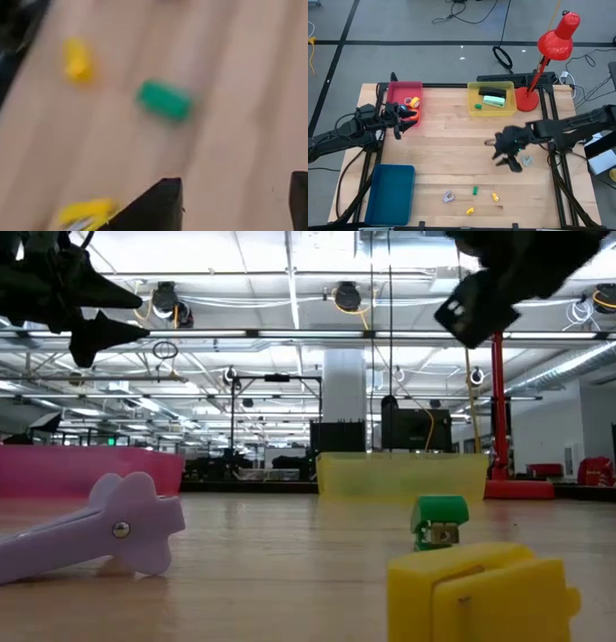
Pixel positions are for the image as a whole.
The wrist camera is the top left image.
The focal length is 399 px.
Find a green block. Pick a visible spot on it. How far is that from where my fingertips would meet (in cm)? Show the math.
Where the fingertips would meet: pixel (235, 188), depth: about 10.9 cm
Green block: pixel (165, 99), depth: about 28.2 cm
Forward = object depth - fingertip depth = 28.2 - 10.9 = 17.3 cm
Right of the fingertips: about -3.3 cm
Down from the fingertips: about -3.4 cm
Straight-line distance = sqrt(forward^2 + right^2 + down^2) = sqrt(17.3^2 + (-3.3)^2 + (-3.4)^2) = 17.9 cm
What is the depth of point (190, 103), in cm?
28.6
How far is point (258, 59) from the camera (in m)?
0.297
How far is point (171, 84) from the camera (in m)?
0.311
